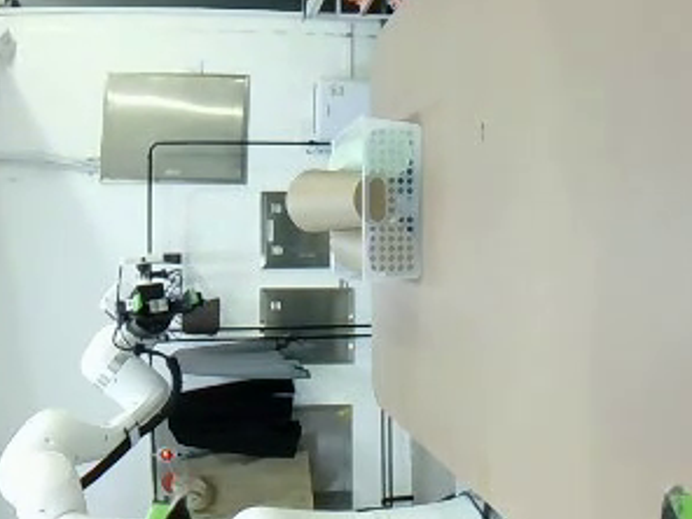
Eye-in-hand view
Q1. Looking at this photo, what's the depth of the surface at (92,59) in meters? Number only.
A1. 4.18

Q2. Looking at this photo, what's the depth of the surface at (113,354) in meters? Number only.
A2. 1.47

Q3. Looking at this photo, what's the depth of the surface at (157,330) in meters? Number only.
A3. 1.45

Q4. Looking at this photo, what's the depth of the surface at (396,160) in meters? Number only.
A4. 1.05

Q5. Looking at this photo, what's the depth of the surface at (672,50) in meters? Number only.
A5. 0.45

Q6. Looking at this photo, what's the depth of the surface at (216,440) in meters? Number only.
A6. 4.20

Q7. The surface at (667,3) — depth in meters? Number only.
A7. 0.45

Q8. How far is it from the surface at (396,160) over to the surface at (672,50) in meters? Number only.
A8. 0.61

